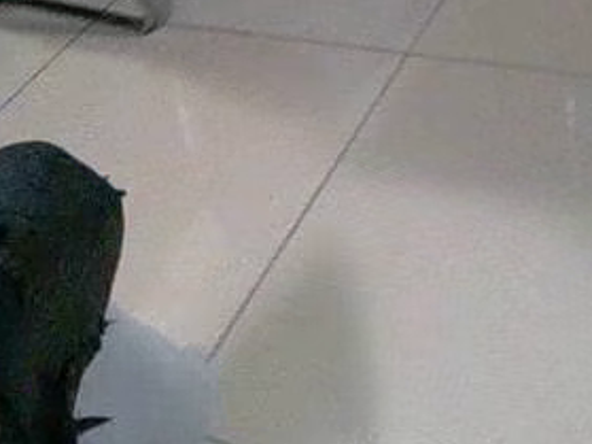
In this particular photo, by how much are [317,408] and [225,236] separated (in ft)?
0.799

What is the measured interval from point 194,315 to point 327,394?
0.583 feet

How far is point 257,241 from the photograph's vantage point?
944 millimetres

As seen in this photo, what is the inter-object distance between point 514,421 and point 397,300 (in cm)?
16.5

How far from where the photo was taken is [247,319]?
2.888ft

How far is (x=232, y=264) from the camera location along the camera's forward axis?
93.3 centimetres

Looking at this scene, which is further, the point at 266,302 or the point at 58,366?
the point at 266,302

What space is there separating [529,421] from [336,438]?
0.539 feet

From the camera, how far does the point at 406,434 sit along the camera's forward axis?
0.756 m

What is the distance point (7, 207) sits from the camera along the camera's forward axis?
81mm

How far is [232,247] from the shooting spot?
0.949 meters

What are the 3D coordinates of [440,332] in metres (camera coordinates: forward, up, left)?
(0.809, -0.100, -0.133)

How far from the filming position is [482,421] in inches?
29.23

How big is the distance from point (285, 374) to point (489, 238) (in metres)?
0.238

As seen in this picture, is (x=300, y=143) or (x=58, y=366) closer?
(x=58, y=366)

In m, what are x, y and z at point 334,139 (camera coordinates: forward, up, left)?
(1.017, 0.099, -0.045)

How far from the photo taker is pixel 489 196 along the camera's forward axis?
89.1 cm

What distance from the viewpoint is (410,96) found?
1028 millimetres

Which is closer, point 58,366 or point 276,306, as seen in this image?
point 58,366

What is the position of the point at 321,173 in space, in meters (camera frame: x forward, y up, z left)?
(0.985, 0.057, -0.029)
